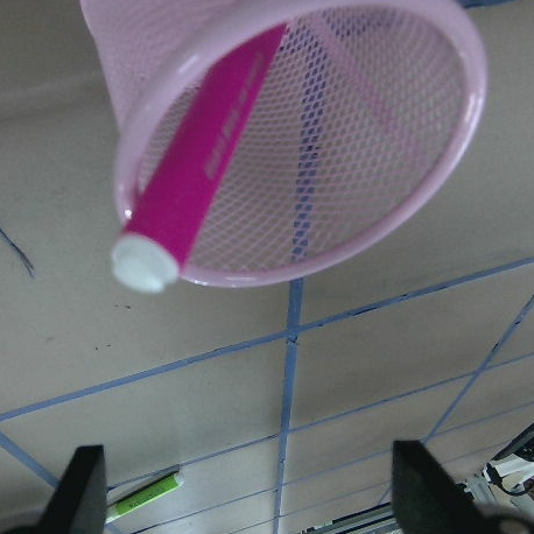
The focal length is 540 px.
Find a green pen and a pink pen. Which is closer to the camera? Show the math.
Green pen: pixel (169, 482), depth ≈ 60.7 cm
Pink pen: pixel (153, 247), depth ≈ 11.3 cm
Compare the depths: 11.3 < 60.7
Answer: pink pen
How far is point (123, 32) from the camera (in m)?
0.172
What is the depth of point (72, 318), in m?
0.323
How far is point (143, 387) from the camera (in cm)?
42.1
